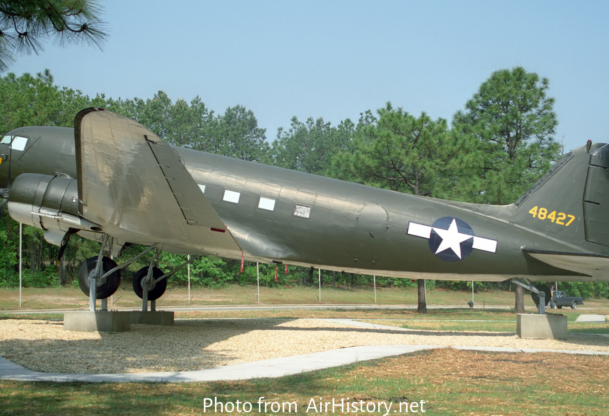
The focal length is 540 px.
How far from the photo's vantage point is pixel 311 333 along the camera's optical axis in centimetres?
1527

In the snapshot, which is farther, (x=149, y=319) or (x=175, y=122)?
(x=175, y=122)

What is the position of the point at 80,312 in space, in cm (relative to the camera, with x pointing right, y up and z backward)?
(-588, -275, -1438)

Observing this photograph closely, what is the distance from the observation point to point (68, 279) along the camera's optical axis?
4418 cm

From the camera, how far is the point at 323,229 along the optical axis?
15.0 meters

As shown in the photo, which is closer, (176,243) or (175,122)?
(176,243)

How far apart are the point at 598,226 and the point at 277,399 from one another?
11.6 meters

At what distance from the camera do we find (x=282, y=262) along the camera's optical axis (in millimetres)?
15614

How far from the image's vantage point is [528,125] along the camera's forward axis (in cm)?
3350

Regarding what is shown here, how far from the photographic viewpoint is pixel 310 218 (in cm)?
1502

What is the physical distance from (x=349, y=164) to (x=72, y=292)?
20573mm

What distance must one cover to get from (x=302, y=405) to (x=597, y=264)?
1090 centimetres

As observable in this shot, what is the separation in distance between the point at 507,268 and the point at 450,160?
18.4 metres

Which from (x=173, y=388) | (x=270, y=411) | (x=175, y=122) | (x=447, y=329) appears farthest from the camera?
(x=175, y=122)

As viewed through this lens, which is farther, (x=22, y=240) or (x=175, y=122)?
(x=175, y=122)

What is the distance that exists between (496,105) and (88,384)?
1249 inches

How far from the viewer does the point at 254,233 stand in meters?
15.1

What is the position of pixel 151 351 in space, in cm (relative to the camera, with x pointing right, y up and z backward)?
(-319, -299, -1140)

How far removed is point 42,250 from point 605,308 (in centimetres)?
5005

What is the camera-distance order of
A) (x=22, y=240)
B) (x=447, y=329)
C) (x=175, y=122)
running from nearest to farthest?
(x=447, y=329) < (x=22, y=240) < (x=175, y=122)

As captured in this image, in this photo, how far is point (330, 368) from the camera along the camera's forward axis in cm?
975

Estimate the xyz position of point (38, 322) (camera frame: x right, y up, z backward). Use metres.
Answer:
(-7.86, -3.39, -16.19)

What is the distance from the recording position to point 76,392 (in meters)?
7.15
